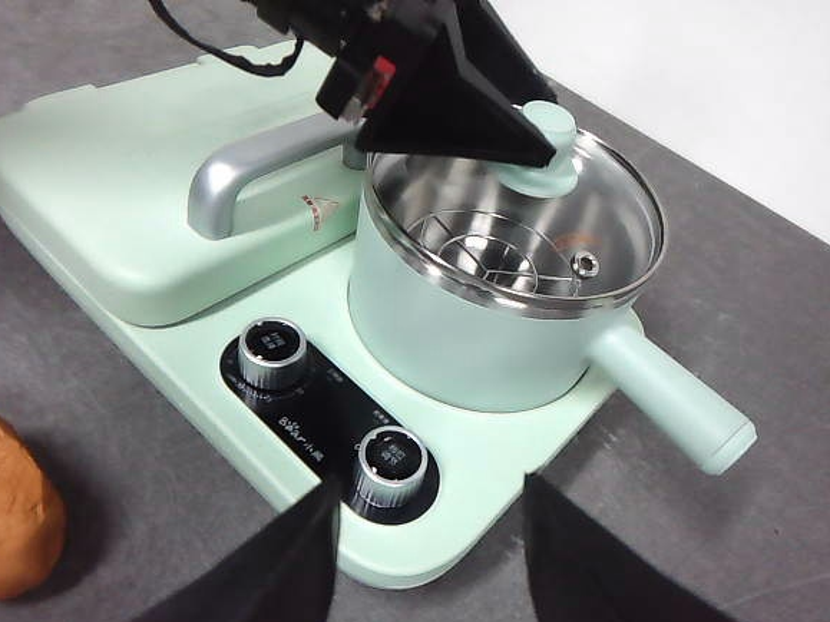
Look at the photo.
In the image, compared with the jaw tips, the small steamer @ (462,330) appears higher.
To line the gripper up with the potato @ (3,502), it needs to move 18.3 cm to the left.
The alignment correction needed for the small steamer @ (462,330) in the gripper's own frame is 1.5 cm to the right and 3.3 cm down.
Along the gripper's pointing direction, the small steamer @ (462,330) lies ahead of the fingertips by 18.1 cm.
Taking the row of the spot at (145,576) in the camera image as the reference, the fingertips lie above it.
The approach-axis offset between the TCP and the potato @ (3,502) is 12.9 cm.
